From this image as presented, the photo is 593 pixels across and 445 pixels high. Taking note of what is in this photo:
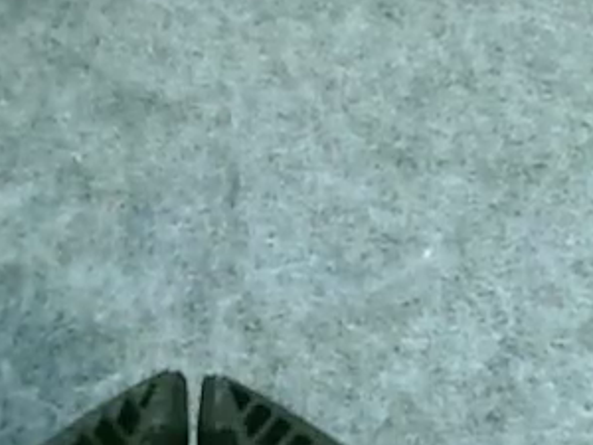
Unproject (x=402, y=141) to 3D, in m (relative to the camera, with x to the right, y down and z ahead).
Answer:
(0.024, -0.019, 0.204)

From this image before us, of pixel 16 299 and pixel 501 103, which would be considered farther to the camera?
pixel 501 103

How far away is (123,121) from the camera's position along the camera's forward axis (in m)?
0.191

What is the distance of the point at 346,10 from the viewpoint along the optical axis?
0.215 m

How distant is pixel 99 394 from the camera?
16.8 cm

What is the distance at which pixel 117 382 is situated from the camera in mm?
169

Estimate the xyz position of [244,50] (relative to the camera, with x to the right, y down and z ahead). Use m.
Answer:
(-0.012, -0.040, 0.205)

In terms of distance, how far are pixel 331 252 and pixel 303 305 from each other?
0.014 metres

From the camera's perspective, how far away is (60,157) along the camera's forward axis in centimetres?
18.4

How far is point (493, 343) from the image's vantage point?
19.0 cm

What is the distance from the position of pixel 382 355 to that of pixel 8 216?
81 millimetres

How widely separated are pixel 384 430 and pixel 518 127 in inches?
3.17

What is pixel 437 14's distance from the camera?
8.67 inches

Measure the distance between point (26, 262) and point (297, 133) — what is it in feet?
0.214

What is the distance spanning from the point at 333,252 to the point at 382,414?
0.035 m

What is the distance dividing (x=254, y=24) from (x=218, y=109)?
2.5cm

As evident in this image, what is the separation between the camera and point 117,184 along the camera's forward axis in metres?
0.185

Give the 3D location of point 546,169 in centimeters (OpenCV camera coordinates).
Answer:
(5.8, -1.2, 21.0)

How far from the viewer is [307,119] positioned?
20.1cm
